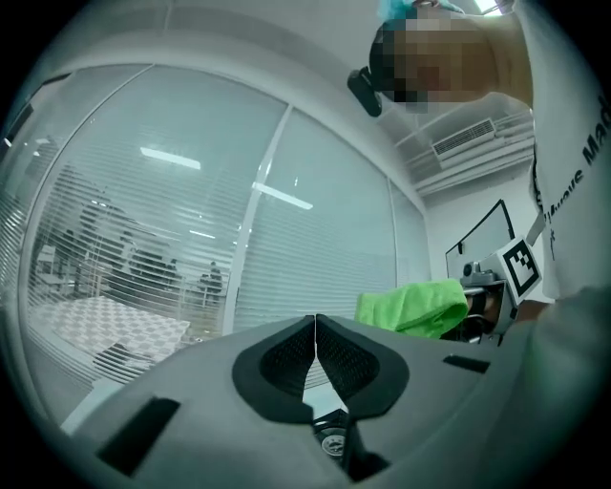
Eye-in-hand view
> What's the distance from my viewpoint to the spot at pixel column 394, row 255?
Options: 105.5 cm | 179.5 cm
105.5 cm
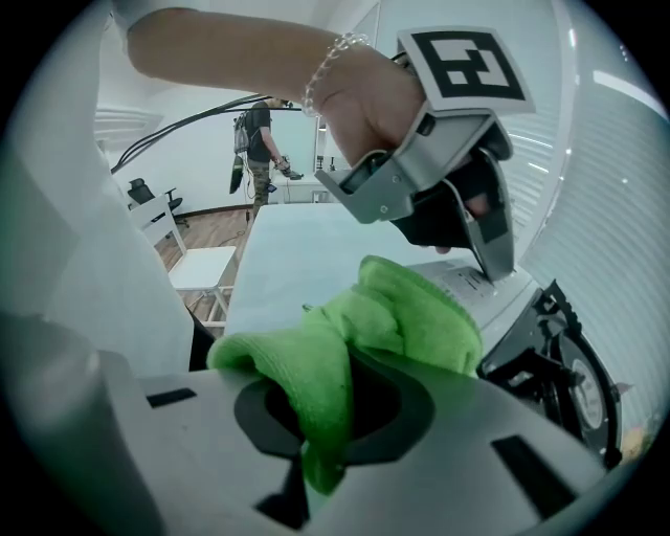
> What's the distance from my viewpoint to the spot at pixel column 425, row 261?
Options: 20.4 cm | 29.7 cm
29.7 cm
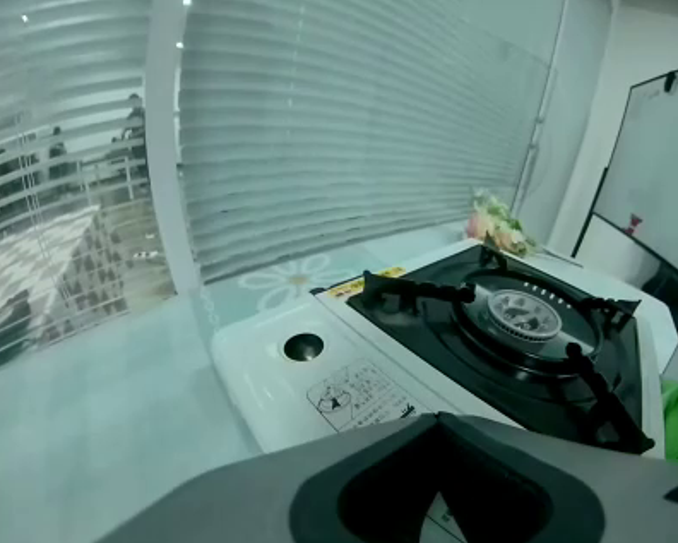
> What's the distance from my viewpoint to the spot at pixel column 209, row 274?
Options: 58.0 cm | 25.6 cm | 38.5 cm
38.5 cm
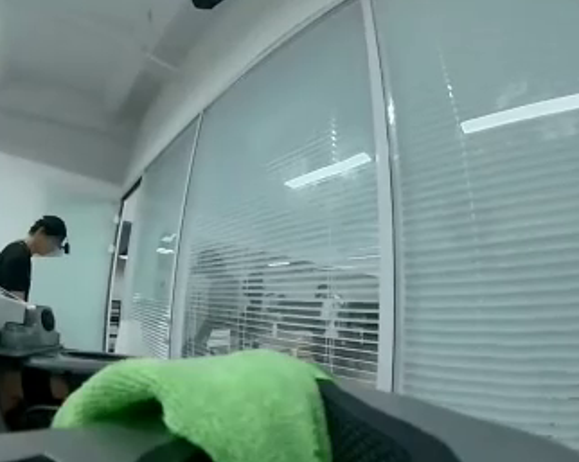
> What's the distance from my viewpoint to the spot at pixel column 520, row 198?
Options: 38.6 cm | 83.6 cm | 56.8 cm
38.6 cm
